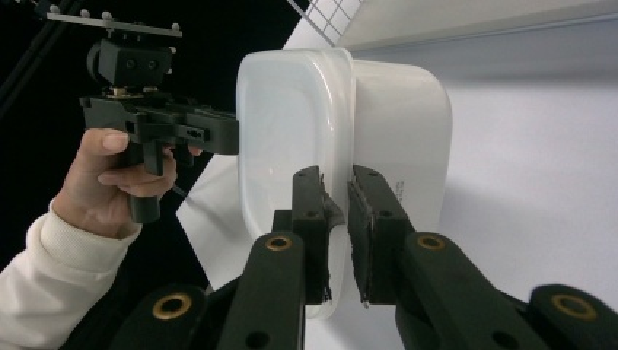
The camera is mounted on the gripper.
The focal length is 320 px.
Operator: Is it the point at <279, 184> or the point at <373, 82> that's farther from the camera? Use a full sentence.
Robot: Of the point at <279, 184> and the point at <373, 82>, the one sitting further away is the point at <279, 184>.
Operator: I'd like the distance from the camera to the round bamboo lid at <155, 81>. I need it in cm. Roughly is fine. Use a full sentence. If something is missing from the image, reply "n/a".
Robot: n/a
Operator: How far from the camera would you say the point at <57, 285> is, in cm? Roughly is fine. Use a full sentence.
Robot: In this image, the depth of the point at <57, 285> is roughly 31 centimeters.
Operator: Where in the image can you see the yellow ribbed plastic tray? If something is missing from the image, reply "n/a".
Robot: n/a
